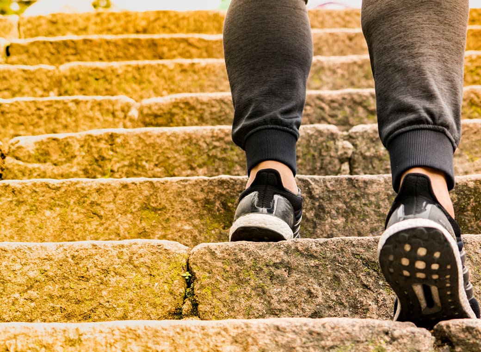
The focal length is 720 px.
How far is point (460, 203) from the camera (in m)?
1.372
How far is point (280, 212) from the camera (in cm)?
113.2
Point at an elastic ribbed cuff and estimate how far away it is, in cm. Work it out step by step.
Pixel: (421, 154)
Edges: (389, 154), (453, 154)
Apparent size = 453 − 389 = 64 px
True size ≈ 8.6 cm
Distance from the camera = focal length × true size / apparent size = 720 × 8.6 / 64 = 96.8 cm
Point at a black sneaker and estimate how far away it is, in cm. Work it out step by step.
Pixel: (267, 210)
Edges: (245, 239), (284, 187)
Apparent size = √((284 − 245)² + (239 − 187)²) = 65 px
True size ≈ 10.3 cm
Distance from the camera = focal length × true size / apparent size = 720 × 10.3 / 65 = 114.1 cm
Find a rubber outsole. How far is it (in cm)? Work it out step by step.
Pixel: (423, 272)
Edges: (402, 221), (444, 319)
Apparent size = √((444 − 402)² + (319 − 221)²) = 107 px
True size ≈ 13.5 cm
Distance from the camera = focal length × true size / apparent size = 720 × 13.5 / 107 = 90.8 cm
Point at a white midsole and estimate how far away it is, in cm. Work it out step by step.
Pixel: (449, 239)
Edges: (399, 221), (476, 317)
Apparent size = √((476 − 399)² + (317 − 221)²) = 123 px
True size ≈ 15.5 cm
Distance from the camera = focal length × true size / apparent size = 720 × 15.5 / 123 = 90.7 cm
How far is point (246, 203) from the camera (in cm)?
115.1
